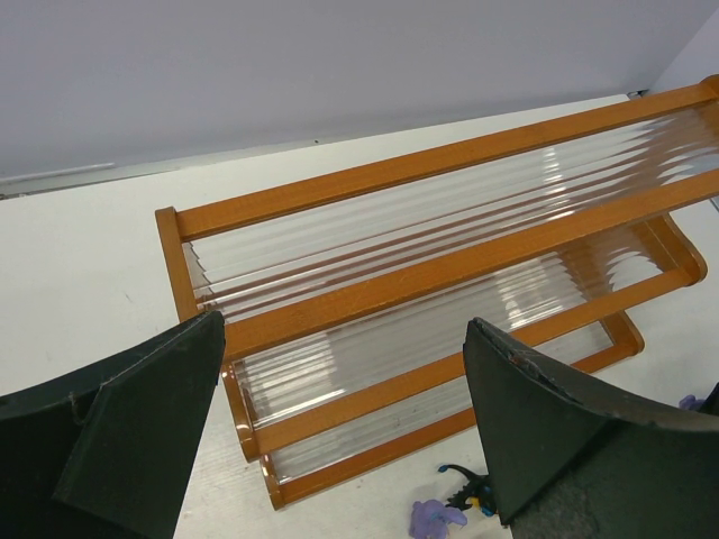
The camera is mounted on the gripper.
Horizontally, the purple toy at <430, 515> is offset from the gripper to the right.
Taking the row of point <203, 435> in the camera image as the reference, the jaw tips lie above it.
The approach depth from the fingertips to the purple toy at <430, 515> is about 9 mm.
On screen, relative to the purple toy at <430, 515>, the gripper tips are higher.
